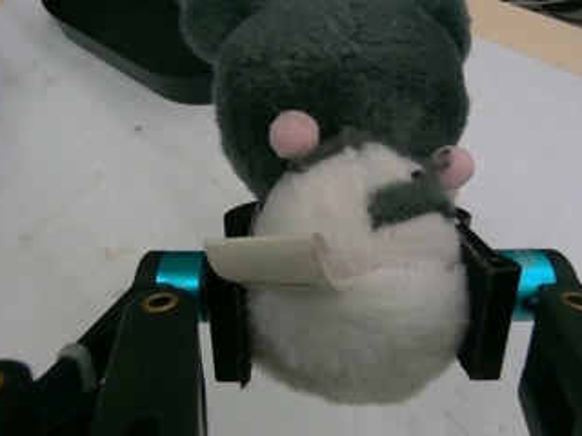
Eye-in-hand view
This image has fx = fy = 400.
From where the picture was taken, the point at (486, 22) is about 14.2 inches away.
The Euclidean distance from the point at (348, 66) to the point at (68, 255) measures 10.9 inches.
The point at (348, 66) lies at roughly 2.6 inches from the camera.
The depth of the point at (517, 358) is 8.1 inches.
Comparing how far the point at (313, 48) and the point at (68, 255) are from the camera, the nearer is the point at (313, 48).
